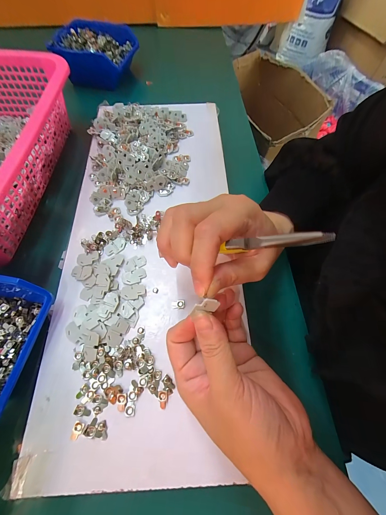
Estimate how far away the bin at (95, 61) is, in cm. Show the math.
Endpoints: (46, 47), (139, 47)
Actual span ≈ 18.2 cm
Apparent span = 139 - 46 = 93 px
Focal length ≈ 210 px
Depth = focal length * actual span / apparent span = 210 * 18.2 / 93 = 41.1 cm
